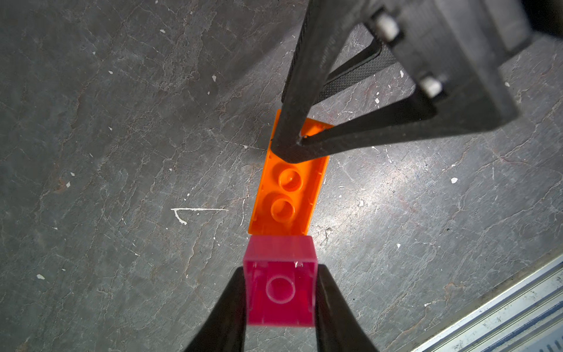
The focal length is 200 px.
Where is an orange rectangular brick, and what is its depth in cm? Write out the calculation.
Position in the image: (286, 195)
Opposite edges: (258, 188), (316, 201)
Size in the image = √((316 − 258)² + (201 − 188)²) = 59 px
True size ≈ 3.2 cm
Depth = focal length × true size ÷ size in the image = 200 × 3.2 ÷ 59 = 10.8 cm
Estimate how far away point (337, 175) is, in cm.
23.2
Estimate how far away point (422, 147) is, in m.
0.23
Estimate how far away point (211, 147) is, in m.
0.23
